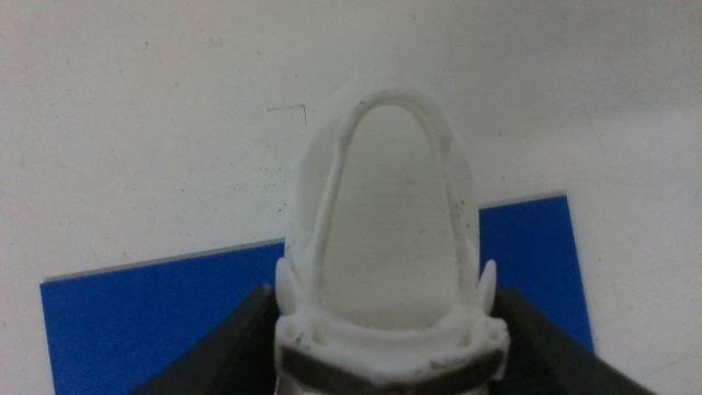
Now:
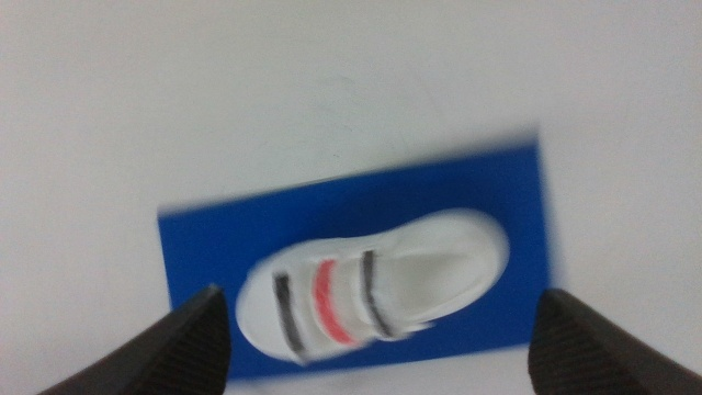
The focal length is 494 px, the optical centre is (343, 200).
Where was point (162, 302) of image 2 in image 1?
out of view
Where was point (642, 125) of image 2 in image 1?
out of view
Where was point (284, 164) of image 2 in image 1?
[208, 220]
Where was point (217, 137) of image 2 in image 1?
[114, 188]
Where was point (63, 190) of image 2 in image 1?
out of view
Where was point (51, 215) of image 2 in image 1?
out of view
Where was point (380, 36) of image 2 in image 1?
[335, 24]
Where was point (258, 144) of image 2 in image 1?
[170, 194]
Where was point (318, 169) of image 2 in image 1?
[256, 225]
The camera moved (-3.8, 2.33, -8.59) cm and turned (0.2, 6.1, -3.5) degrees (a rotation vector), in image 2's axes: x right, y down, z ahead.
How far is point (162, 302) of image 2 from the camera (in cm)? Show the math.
In image 1: out of view, so can't triangulate
Depth ~ 25.7 cm
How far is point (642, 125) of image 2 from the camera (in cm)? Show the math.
In image 1: out of view, so can't triangulate
Depth ~ 26.7 cm
